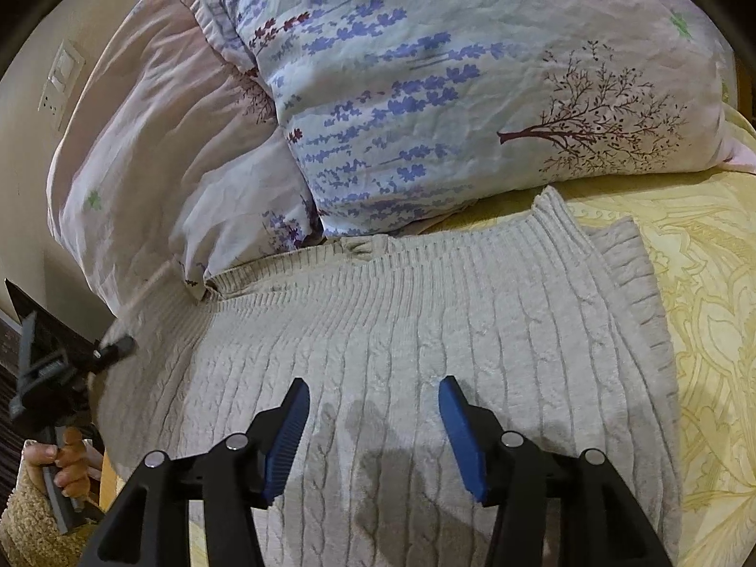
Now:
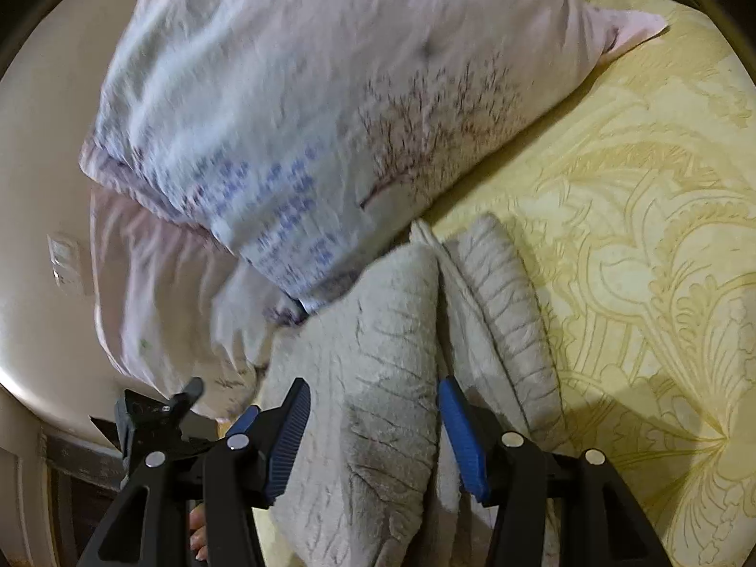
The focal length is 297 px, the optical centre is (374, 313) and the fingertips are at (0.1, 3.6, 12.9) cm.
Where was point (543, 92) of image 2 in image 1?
[688, 157]
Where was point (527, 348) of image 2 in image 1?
[669, 367]
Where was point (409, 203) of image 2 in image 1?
[541, 168]
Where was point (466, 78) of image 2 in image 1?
[660, 104]
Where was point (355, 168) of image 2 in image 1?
[530, 97]
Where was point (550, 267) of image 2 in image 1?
[669, 300]
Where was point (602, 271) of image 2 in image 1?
[709, 323]
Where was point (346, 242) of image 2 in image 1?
[452, 167]
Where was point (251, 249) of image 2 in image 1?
[315, 118]
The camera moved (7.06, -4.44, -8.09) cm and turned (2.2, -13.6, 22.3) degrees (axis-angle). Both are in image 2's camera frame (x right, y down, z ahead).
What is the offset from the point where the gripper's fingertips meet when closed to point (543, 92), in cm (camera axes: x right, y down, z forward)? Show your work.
Match in image 1: (688, 157)
Lens distortion: too large to triangulate
Estimated depth ≈ 12.8 cm
Right of the camera ≈ 11.0 cm
Down from the camera ≈ -14.4 cm
Offset = (right, down, depth) − fingertips = (11.0, -14.4, 12.8) − (0.1, 3.6, 12.9) = (10.9, -18.0, -0.1) cm
Would the fingertips close on that exact spot? no
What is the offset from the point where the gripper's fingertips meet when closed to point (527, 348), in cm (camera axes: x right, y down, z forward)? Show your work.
Match in image 1: (669, 367)
Lens distortion: too large to triangulate
Estimated depth ≈ 12.6 cm
Right of the camera ≈ 7.2 cm
Down from the camera ≈ 1.6 cm
Offset = (right, down, depth) − fingertips = (7.2, 1.6, 12.6) − (0.1, 3.6, 12.9) = (7.1, -2.0, -0.3) cm
Would the fingertips close on that exact spot? no
